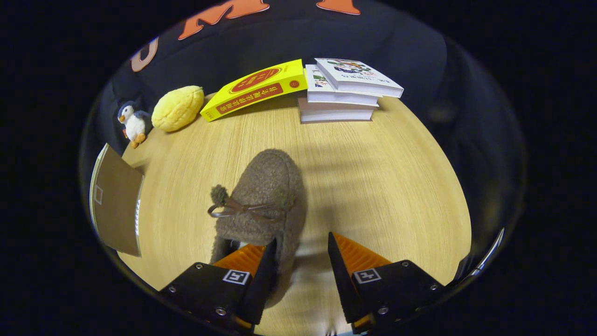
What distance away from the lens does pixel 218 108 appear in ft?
0.94

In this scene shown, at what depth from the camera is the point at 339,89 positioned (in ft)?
0.76

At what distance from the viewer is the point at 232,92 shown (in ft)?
0.94

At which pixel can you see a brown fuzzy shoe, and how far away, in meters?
(265, 195), 0.149 meters

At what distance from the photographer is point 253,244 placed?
121mm

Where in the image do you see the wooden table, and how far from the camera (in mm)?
(383, 186), 205 mm

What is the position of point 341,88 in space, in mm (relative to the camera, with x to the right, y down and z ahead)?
(67, -177, 229)

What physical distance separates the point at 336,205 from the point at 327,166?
0.228ft

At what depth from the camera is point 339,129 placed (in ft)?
0.90

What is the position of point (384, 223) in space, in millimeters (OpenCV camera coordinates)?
(109, 76, 176)

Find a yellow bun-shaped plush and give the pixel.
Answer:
(178,108)

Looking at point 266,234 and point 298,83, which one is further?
point 298,83

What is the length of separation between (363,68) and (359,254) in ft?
1.35

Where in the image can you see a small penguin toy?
(134, 123)

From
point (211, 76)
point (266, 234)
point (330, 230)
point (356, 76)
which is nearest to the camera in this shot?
point (266, 234)

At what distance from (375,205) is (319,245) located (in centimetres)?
9.7

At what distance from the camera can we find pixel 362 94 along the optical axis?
239mm

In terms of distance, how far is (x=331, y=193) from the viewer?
20.6cm

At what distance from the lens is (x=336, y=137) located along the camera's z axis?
261mm

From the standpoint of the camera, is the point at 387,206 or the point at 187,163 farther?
the point at 187,163

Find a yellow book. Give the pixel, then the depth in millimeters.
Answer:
[253, 89], 254 millimeters

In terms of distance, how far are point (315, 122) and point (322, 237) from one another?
0.23 meters
